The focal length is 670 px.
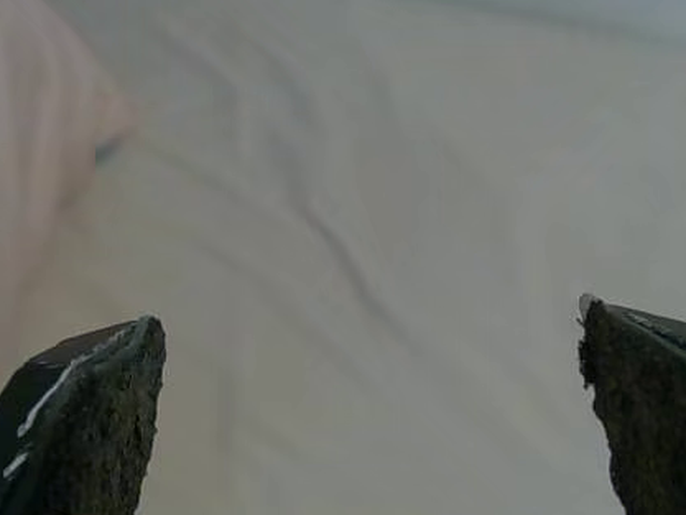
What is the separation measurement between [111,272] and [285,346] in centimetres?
13.4

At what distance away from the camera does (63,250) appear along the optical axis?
461 millimetres

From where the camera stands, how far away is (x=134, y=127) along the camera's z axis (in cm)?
56.2

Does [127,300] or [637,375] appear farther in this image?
[127,300]

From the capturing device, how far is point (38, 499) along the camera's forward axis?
6.2cm

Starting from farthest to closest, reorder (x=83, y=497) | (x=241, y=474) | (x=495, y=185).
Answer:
(x=495, y=185), (x=241, y=474), (x=83, y=497)

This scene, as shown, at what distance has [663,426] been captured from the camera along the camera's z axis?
0.082m

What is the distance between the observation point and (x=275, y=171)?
556mm

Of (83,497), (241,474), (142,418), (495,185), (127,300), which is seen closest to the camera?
(83,497)

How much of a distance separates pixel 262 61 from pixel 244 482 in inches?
17.85

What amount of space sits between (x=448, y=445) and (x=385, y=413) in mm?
43

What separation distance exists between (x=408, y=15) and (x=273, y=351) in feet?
1.806

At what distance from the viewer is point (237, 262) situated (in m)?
0.481

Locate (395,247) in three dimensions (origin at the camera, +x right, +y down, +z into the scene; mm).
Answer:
(40, -7, 521)

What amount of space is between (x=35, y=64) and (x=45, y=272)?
137 millimetres

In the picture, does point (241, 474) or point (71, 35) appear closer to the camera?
point (241, 474)

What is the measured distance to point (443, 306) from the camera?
1.603 feet

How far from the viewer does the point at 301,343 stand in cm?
44.4

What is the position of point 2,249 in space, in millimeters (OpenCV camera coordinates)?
(-187, -4, 354)

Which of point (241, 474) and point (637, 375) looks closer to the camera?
point (637, 375)

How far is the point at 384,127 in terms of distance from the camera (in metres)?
0.633

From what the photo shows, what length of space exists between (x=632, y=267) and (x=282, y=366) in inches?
12.52

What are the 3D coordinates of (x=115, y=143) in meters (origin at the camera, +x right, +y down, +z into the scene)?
(-0.188, -0.094, 0.543)
